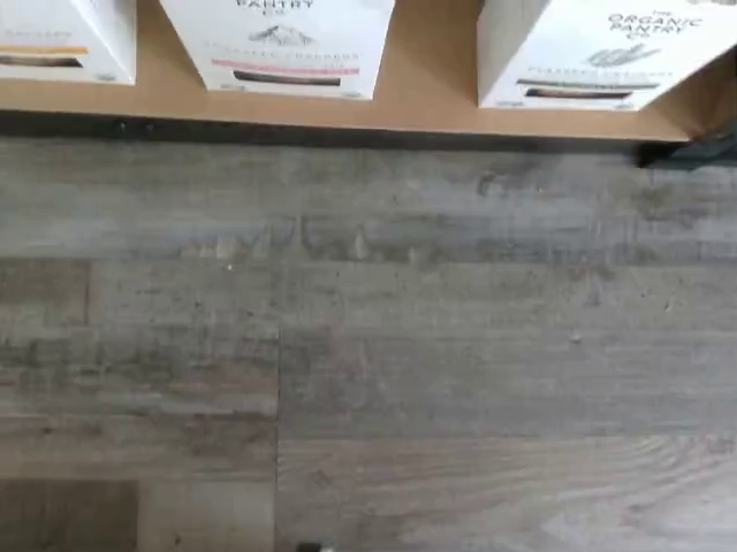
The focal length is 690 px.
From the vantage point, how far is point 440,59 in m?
0.52

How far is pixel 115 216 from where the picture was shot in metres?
0.56

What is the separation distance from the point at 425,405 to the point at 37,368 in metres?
0.31

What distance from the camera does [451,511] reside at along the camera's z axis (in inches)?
22.26

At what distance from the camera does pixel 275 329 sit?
0.56m

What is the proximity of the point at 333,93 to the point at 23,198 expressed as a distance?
0.27 metres

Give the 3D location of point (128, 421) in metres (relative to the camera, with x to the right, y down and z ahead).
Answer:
(-0.198, 0.105, 0.552)

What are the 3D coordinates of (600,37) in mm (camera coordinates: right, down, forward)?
(120, -136, 379)

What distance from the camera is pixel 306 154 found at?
577 millimetres

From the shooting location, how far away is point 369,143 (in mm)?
566

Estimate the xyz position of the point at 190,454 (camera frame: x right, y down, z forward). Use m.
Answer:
(-0.149, 0.132, 0.553)

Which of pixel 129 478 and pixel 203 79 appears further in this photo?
pixel 129 478

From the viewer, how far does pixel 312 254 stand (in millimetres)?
571

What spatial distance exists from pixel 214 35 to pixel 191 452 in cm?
32.1

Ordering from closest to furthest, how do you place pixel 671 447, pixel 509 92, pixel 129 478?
pixel 509 92 → pixel 129 478 → pixel 671 447

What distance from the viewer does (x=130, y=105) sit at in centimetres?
49.9

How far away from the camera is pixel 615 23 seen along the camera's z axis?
362 millimetres

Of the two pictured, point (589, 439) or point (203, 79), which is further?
point (589, 439)

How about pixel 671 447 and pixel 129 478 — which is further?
pixel 671 447

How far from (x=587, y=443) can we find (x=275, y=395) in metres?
0.26

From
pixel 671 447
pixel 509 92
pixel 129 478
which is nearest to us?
pixel 509 92

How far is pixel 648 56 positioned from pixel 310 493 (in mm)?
396

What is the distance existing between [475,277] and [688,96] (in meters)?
0.21
